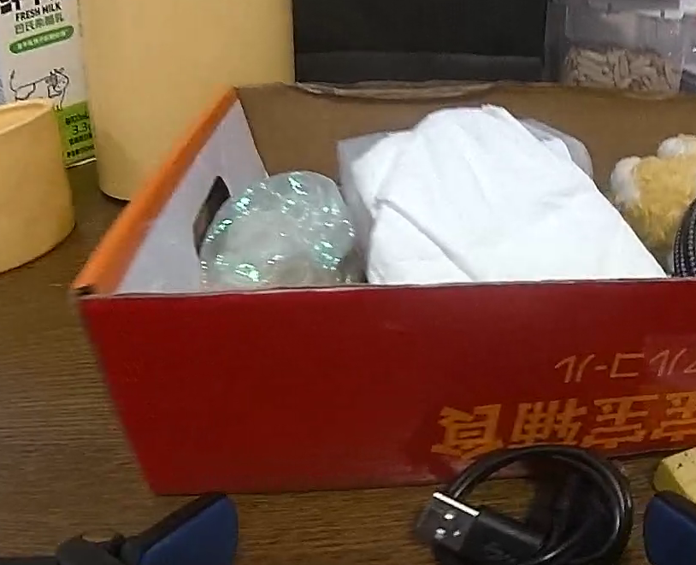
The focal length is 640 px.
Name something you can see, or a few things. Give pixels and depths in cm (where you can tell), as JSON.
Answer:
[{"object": "white cloth", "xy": [496, 204], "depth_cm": 18.6}, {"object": "red cardboard box", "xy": [309, 385], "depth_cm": 15.6}, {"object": "coiled black USB cable", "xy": [531, 528]}, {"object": "clear bottle", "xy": [274, 234]}, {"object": "milk carton", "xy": [35, 17], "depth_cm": 40.9}, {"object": "plush toy", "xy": [676, 179], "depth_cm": 24.0}]

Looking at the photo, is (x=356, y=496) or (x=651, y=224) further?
(x=651, y=224)

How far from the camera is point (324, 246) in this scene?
8.36 inches

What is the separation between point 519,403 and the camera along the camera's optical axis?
16.0cm

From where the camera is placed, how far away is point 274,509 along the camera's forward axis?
176mm

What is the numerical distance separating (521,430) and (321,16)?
15.55 inches

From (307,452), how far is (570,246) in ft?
0.314

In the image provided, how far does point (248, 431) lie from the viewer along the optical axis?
0.165m

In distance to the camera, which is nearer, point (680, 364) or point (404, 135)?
point (680, 364)

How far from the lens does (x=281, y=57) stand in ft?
1.266

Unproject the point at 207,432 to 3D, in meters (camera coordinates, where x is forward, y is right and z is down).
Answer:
(0.166, -0.038, 0.039)

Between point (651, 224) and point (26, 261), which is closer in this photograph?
point (651, 224)

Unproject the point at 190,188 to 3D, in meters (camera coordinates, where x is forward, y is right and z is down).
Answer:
(0.237, -0.060, -0.036)

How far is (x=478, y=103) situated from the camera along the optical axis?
1.130ft

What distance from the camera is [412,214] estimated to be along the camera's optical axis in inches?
7.27

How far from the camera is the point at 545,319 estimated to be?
0.145 metres

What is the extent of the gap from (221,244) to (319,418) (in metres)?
0.086

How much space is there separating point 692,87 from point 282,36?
35.0 centimetres
